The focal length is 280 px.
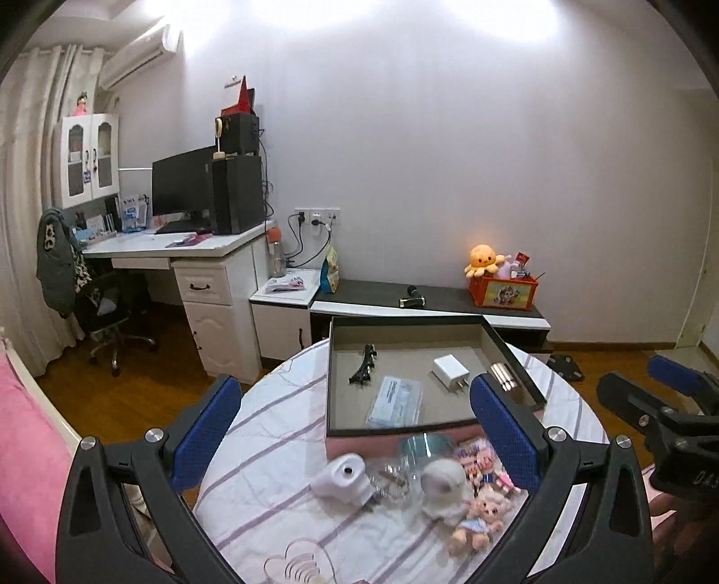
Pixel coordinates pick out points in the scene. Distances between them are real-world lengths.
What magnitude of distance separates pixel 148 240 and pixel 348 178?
3.826 feet

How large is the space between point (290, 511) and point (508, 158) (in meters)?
1.586

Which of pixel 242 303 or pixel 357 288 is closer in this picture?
pixel 242 303

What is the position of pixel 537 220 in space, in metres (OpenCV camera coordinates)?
(1.030, -0.419, 1.250)

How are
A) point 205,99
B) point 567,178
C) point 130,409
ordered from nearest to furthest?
point 130,409
point 567,178
point 205,99

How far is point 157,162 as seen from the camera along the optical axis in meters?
1.241

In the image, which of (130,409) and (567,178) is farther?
(567,178)

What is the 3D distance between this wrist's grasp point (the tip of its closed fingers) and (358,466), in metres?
0.167

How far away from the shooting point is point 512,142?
1.105m

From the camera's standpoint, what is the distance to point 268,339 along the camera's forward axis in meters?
1.351

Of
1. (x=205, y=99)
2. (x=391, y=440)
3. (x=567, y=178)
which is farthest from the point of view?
(x=205, y=99)

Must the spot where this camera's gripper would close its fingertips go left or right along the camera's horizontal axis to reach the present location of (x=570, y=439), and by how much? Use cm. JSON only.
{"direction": "right", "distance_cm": 6.7}

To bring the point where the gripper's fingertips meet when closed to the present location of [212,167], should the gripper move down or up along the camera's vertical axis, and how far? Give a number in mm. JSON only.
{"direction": "up", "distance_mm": 615}

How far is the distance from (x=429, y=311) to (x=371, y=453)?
3.343 ft

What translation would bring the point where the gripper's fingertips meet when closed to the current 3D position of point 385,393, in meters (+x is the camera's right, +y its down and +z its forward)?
(0.043, 0.091, 0.208)

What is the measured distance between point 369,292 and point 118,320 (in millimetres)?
1514

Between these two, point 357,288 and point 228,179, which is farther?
point 357,288

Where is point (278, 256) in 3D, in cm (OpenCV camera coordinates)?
(-39.4, -20.7, 143.5)

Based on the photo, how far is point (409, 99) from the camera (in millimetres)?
1107

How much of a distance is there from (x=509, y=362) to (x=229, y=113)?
4.649 ft

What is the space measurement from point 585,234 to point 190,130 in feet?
8.304

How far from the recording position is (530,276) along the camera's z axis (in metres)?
1.261

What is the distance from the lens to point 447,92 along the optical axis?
1.057 metres

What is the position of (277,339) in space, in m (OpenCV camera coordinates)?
(-0.376, 0.222, 1.341)

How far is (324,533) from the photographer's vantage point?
195 mm

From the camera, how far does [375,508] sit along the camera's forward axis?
224 millimetres

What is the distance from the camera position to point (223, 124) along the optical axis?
100.4 cm
